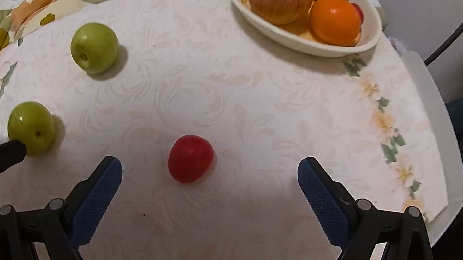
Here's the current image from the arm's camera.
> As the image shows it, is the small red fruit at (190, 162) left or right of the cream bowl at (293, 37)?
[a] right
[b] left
[b]
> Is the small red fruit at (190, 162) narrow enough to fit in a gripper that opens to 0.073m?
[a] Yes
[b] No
[a]
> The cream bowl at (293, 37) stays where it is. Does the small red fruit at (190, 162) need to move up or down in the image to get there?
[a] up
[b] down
[a]
